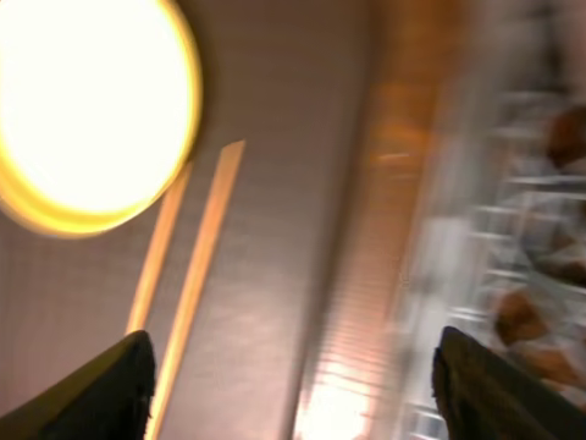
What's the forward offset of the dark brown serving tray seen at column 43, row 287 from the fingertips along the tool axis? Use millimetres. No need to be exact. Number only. 195
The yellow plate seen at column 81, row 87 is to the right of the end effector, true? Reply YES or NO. NO.
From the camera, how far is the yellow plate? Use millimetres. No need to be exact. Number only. 297
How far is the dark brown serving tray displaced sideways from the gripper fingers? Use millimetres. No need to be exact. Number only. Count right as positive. -201
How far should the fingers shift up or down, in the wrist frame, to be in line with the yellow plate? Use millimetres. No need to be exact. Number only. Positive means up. +37
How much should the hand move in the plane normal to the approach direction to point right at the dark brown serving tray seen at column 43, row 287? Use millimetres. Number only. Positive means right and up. (-201, -114)
